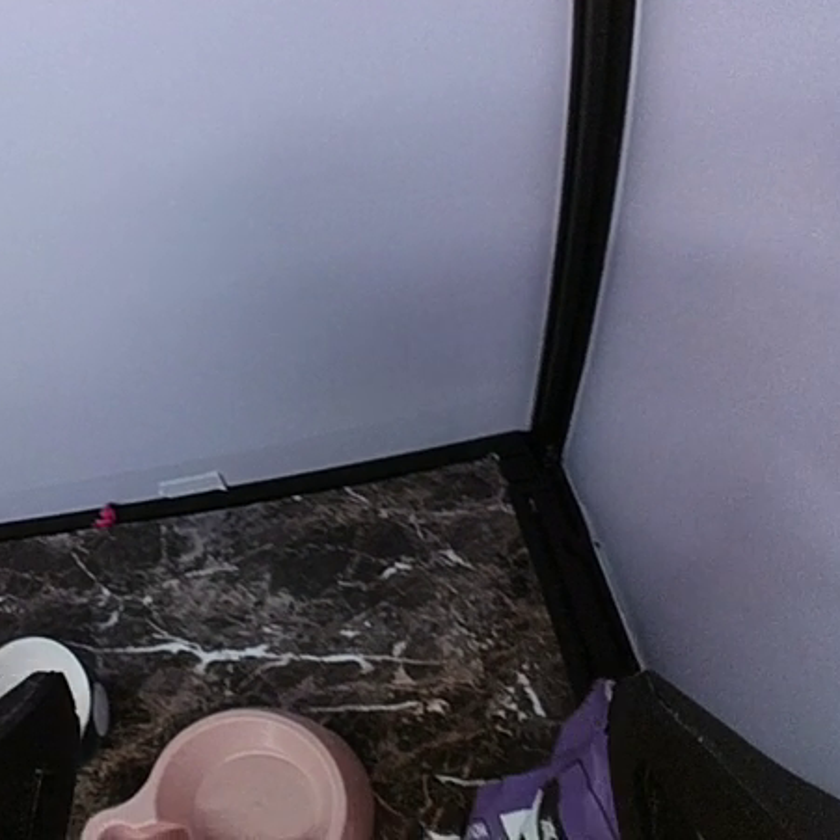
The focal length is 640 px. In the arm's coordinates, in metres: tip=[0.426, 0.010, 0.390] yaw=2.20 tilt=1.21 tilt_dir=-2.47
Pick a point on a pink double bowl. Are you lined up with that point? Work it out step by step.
Pink double bowl: at (248, 773)
Where the gripper would land if it went straight down: below the image
Gap right in the image ≈ -0.110 m
Gap up in the image ≈ 0.055 m
Image right, in the arm's axes = (cos(yaw), sin(yaw)) = (cos(2.20), sin(2.20)) = (-0.589, 0.808)
Image up, in the arm's axes = (-sin(yaw), cos(yaw)) = (-0.808, -0.589)
Move = gap right × image right + gap up × image up = -0.110 × (-0.589, 0.808) + 0.055 × (-0.808, -0.589) = (0.020, -0.121) m
New position = tip + move = (0.426, 0.010) + (0.020, -0.121) = (0.446, -0.111) m
Distance to move = √(0.020² + (-0.121)²) = 0.123 m
Lined up (within 0.02 m)? 0.123 ≥ 0.02, so no
